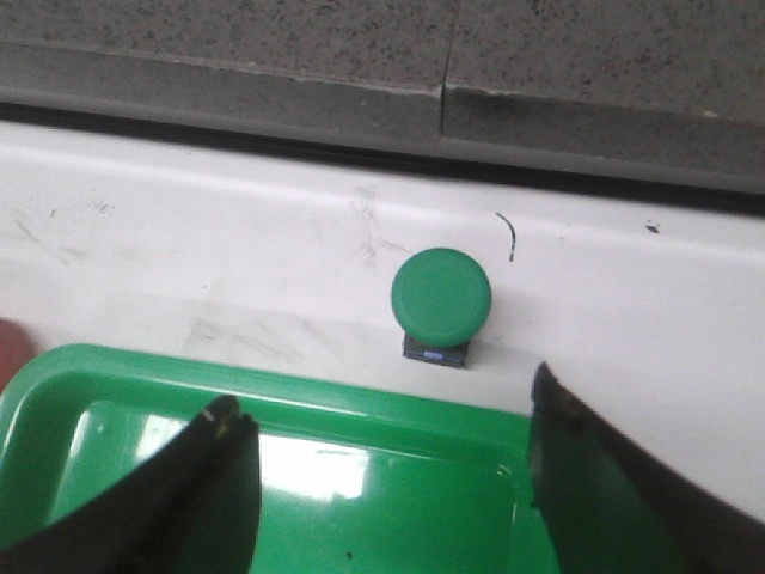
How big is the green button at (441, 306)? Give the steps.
Physical span ≈ 3.8 cm
Opposite edges: (441, 248), (441, 347)
Span in the image = 347 − 248 = 99 px
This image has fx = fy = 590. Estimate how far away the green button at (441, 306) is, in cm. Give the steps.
Depth = focal length × physical span / span in the image = 590 × 3.8 / 99 = 22.6 cm
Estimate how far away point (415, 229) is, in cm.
30.8
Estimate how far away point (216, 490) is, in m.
0.09
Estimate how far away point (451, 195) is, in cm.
31.3
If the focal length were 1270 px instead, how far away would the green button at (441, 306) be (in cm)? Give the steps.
Depth = focal length × physical span / span in the image = 1270 × 3.8 / 99 = 48.7 cm
